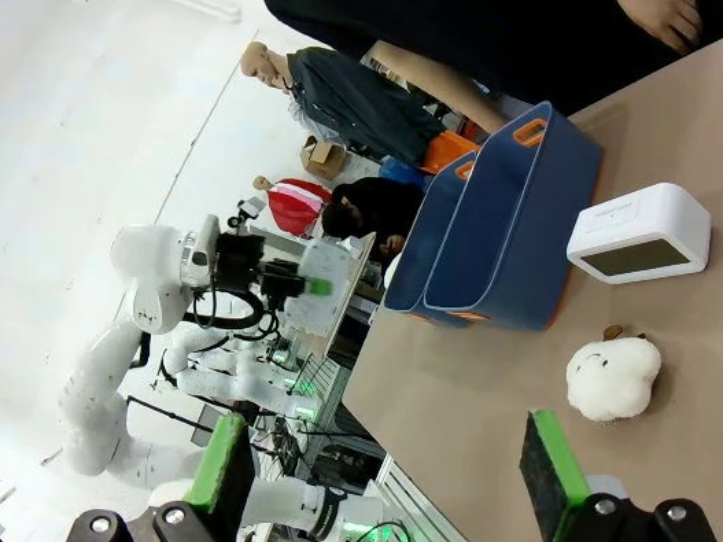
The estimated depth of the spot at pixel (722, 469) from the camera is 25.4 cm.
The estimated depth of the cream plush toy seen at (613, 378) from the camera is 35.1 cm.
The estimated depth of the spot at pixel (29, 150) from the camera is 328.3 cm.
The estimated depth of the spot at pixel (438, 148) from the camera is 201.0 cm.
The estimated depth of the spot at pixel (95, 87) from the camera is 339.4 cm.
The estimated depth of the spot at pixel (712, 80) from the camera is 39.5 cm.
